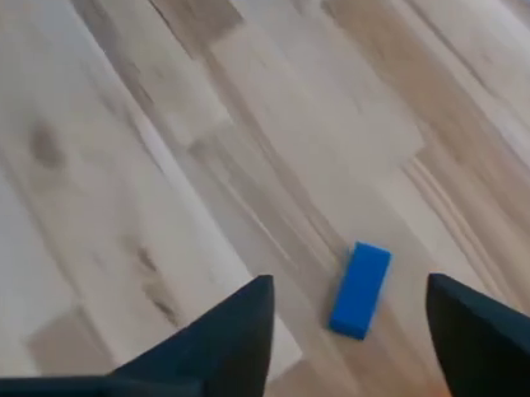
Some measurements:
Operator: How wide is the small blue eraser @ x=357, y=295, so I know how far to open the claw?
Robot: My estimate is 2.1 cm.
